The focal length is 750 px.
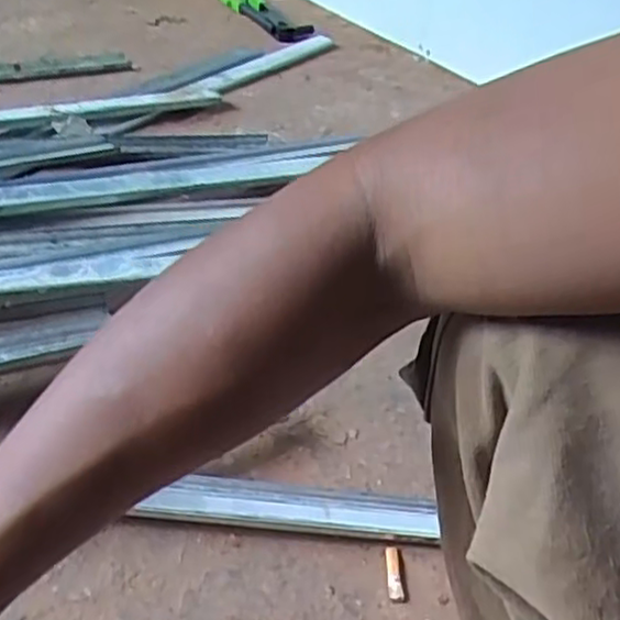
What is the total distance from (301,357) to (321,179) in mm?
67

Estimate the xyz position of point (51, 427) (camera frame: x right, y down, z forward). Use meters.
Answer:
(-0.098, 0.044, 0.285)

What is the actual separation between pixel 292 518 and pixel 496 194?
45.6 cm

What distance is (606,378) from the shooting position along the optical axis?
0.804 ft

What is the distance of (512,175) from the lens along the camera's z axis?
230mm

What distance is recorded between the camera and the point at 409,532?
2.078 feet

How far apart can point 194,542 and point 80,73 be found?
85.7cm

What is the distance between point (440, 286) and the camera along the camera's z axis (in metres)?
0.253

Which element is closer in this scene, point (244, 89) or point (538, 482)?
point (538, 482)

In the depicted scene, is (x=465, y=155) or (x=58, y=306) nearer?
(x=465, y=155)

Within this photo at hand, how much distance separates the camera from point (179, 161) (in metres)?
0.982

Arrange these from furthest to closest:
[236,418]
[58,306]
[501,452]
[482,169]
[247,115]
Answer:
[247,115], [58,306], [236,418], [501,452], [482,169]

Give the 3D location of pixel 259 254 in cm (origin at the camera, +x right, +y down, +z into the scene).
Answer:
(-1.8, -2.0, 26.8)

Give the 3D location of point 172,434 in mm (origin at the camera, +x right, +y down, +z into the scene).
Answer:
(-51, 46, 280)

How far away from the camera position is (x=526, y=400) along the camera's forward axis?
24.8 centimetres

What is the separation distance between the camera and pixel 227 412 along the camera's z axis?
285 mm

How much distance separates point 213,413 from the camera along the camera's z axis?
28.1cm

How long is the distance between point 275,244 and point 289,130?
892 mm

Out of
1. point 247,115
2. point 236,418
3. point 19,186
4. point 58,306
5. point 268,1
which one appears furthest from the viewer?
point 268,1

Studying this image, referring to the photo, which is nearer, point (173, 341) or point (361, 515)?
point (173, 341)

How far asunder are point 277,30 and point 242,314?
1172 mm

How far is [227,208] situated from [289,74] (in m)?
0.425

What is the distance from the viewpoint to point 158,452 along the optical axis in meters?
0.284
